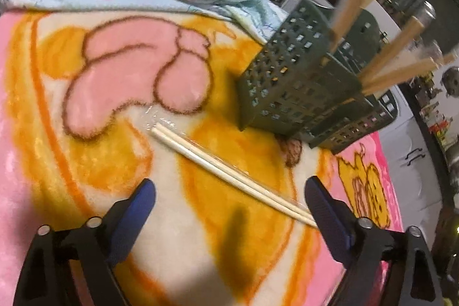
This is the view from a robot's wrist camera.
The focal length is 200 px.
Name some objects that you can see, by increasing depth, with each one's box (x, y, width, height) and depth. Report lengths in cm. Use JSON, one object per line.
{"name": "wrapped wooden chopsticks", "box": [150, 123, 167, 105], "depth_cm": 15.7}
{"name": "green plastic basket", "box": [295, 91, 103, 63], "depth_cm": 19.8}

